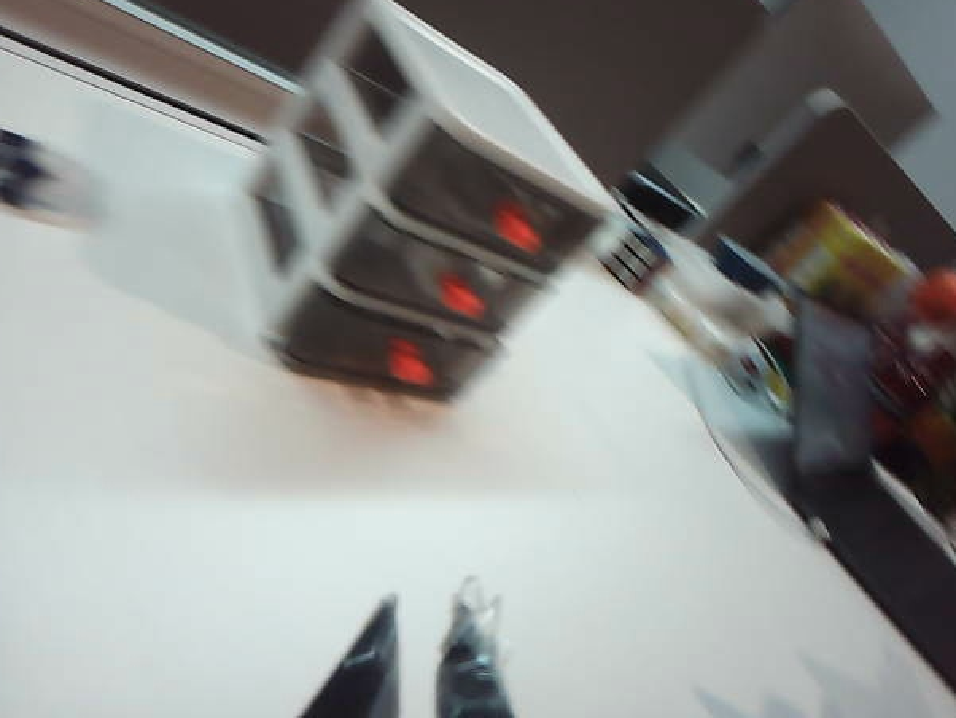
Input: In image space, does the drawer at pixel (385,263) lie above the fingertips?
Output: yes
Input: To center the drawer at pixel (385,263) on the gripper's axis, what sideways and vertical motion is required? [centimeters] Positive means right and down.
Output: [-5.1, 6.7]
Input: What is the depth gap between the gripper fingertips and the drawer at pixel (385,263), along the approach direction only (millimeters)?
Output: 277
